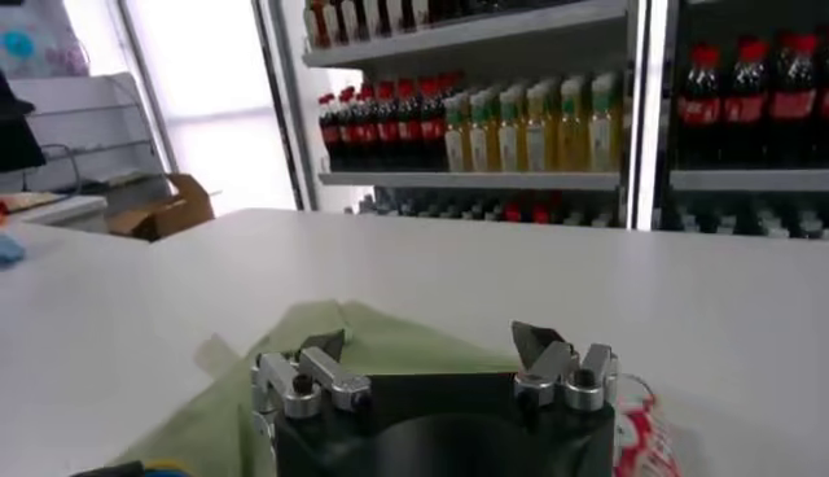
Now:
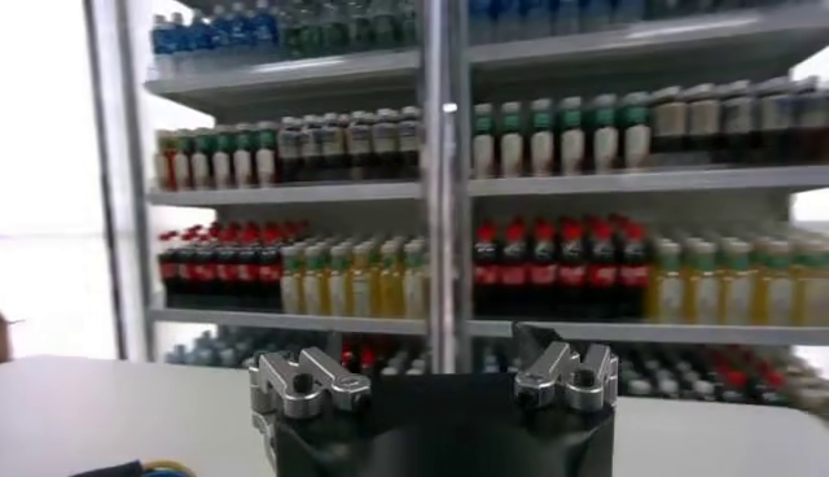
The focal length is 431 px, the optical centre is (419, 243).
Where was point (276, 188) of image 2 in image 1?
[433, 29]
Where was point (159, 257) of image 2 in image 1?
[320, 121]
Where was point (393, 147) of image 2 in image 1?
out of view
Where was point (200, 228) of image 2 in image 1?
[355, 89]
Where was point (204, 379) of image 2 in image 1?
[403, 226]
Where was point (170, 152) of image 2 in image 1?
[317, 4]
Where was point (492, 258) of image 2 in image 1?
[714, 89]
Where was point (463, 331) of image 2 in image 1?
[664, 184]
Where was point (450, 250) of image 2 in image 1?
[661, 80]
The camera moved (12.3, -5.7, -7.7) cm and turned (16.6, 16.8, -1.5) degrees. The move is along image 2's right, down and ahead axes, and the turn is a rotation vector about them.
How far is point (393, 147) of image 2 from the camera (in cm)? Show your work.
Match in image 1: out of view, so can't triangulate
Depth ≈ 116.8 cm
